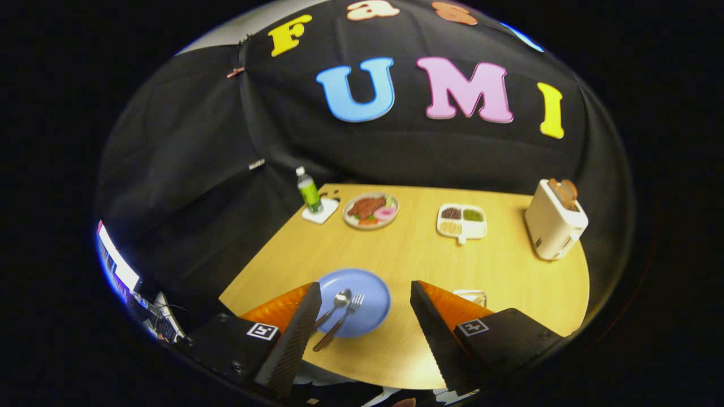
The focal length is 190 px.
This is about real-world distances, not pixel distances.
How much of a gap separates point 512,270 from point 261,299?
0.699 meters

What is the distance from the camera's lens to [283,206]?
107.8cm

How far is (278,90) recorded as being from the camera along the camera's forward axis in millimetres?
619

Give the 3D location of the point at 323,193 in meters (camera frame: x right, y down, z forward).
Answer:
(-0.213, -0.099, 0.903)

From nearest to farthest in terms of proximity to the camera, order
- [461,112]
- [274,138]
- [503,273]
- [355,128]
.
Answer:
[503,273], [461,112], [355,128], [274,138]

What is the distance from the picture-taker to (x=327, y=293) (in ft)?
1.351

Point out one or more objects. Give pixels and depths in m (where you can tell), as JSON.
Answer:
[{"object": "spoon", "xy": [341, 299], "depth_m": 0.384}, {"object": "blue plate", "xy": [367, 288], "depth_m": 0.409}, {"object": "green bottle", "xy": [309, 190], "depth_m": 0.661}, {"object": "wire cutlery holder", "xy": [470, 296]}, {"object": "toaster", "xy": [553, 223]}, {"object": "divided tray", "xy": [462, 220], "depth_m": 0.535}]

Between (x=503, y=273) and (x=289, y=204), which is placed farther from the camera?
(x=289, y=204)

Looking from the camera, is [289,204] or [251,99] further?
[289,204]

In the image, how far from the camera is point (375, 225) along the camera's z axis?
0.595 m

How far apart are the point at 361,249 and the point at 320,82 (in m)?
0.748

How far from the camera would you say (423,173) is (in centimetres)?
75.3

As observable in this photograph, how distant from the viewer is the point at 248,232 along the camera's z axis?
35.44 inches

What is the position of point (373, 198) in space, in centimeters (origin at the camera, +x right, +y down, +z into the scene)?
(2.8, -5.8, 73.2)

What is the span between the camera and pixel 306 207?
0.792m

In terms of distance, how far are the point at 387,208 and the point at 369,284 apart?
34.1 centimetres

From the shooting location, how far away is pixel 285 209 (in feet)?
3.569

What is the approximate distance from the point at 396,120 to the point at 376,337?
76.9 cm
